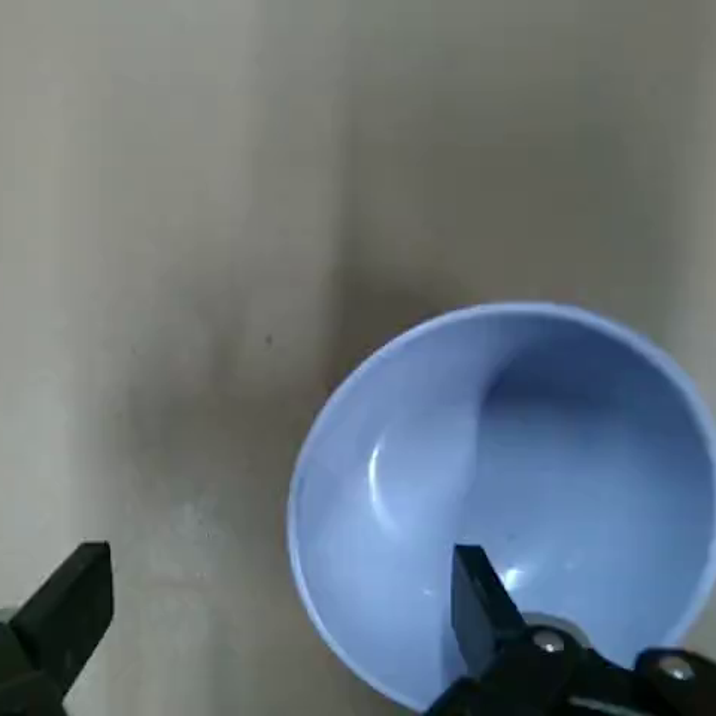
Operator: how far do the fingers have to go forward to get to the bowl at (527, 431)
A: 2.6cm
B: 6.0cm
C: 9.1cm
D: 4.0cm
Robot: B: 6.0cm
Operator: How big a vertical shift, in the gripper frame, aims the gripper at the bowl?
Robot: Up 1.9cm
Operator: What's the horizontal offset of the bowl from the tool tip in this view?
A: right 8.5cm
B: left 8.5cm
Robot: A: right 8.5cm
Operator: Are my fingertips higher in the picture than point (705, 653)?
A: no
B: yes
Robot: B: yes
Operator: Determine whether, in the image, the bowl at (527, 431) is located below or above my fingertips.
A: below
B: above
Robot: B: above
